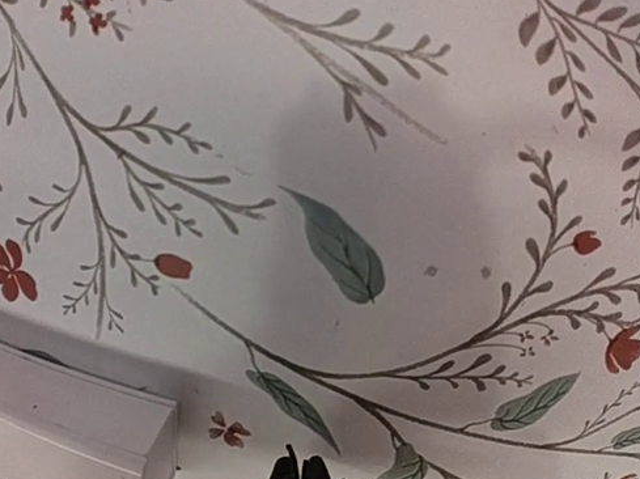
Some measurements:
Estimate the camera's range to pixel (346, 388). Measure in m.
0.096 m.
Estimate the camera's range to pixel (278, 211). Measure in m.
0.085 m.
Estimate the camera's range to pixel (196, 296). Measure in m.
0.091 m.
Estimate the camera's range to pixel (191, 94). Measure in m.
0.079 m.
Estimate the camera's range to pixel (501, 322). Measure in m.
0.089 m.
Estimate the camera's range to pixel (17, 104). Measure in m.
0.081 m.
